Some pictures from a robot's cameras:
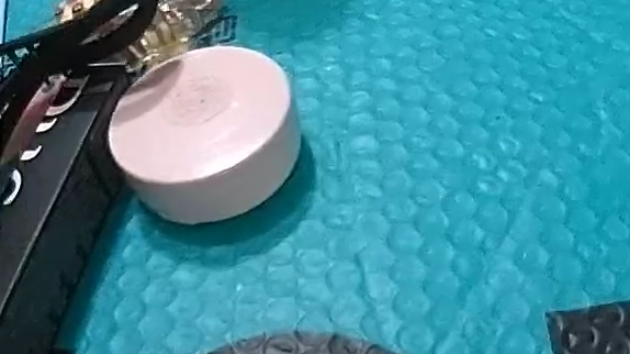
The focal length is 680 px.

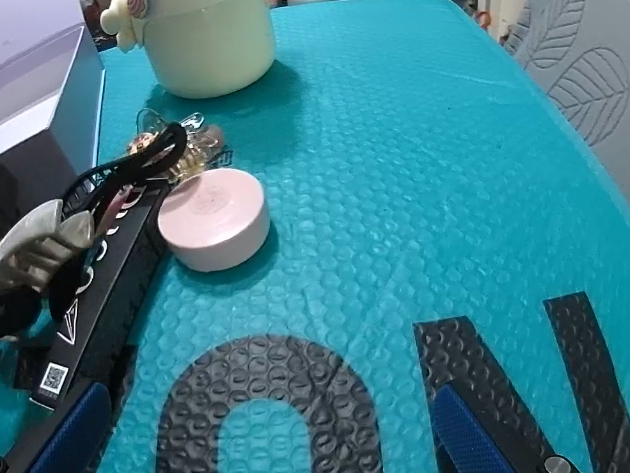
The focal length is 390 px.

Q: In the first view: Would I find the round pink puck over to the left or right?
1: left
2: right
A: 1
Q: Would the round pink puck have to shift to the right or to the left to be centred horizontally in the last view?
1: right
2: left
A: 1
